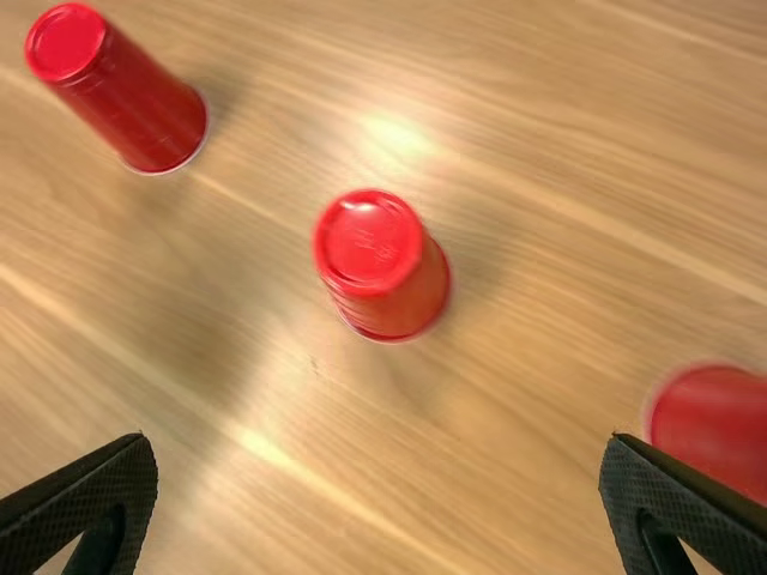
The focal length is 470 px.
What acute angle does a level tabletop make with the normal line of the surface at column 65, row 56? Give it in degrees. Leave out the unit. 89
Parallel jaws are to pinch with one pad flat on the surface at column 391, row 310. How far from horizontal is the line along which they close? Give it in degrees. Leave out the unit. 7
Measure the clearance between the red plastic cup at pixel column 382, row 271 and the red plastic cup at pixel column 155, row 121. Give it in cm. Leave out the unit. 19.1
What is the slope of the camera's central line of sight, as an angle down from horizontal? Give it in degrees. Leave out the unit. 77
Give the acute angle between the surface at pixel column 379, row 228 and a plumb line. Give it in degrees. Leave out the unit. 82
